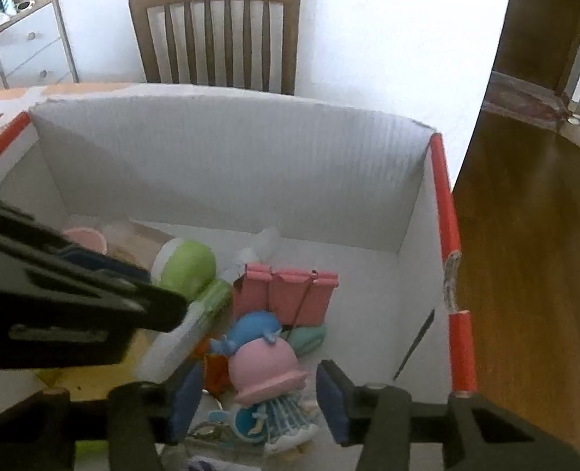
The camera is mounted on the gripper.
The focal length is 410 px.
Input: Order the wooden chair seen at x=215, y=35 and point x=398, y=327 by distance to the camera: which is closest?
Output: point x=398, y=327
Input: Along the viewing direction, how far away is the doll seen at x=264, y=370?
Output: about 0.178 meters
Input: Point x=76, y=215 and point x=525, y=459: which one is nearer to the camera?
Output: point x=525, y=459
